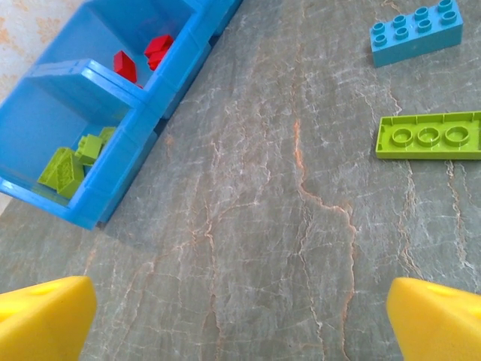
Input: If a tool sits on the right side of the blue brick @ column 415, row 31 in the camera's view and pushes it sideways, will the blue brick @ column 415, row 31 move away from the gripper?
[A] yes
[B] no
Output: [B]
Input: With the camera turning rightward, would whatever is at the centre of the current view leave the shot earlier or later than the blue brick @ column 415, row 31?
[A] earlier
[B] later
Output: [A]
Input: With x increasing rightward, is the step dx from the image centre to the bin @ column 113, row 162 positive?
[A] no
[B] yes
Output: [A]
